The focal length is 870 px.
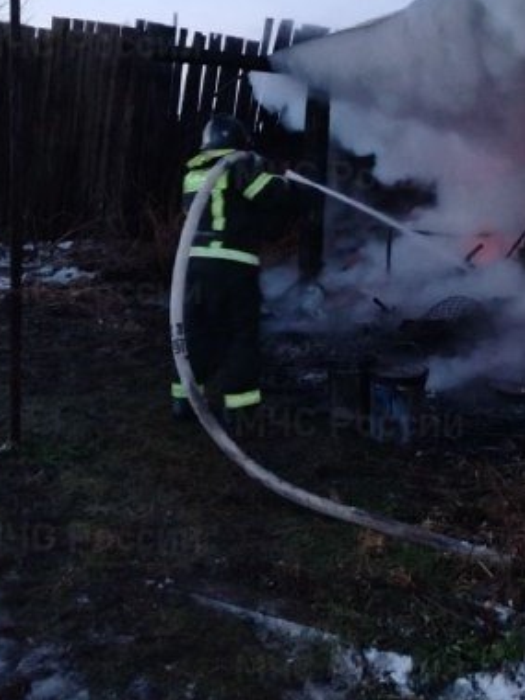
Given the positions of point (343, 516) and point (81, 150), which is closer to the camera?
point (343, 516)

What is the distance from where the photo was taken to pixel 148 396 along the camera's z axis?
20.3 ft

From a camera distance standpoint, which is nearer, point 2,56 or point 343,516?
point 343,516

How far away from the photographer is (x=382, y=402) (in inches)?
207

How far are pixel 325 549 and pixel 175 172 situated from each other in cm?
783

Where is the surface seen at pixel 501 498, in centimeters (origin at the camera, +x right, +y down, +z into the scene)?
(115, 70, 425)

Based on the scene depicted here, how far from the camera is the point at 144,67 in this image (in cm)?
1065

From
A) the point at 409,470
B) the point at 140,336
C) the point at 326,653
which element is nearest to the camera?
the point at 326,653

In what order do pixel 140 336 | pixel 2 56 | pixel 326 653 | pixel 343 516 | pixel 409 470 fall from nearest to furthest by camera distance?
pixel 326 653, pixel 343 516, pixel 409 470, pixel 140 336, pixel 2 56

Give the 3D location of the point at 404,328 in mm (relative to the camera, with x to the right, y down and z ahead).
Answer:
(1201, -188, 7342)

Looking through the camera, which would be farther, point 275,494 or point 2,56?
point 2,56

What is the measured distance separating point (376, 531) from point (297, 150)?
25.3ft

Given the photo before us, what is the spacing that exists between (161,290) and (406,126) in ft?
10.2

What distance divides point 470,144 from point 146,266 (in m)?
3.76

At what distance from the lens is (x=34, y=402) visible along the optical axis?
19.5 ft

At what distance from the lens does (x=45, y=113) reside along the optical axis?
10.5 metres

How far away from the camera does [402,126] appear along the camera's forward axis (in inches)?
331

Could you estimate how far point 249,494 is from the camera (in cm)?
461

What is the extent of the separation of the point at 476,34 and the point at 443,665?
15.6 ft

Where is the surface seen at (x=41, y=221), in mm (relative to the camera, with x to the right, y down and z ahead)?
(-2695, -1586, 10729)

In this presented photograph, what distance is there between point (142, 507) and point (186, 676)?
4.61ft

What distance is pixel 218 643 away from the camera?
327 cm

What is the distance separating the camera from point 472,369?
22.0 feet
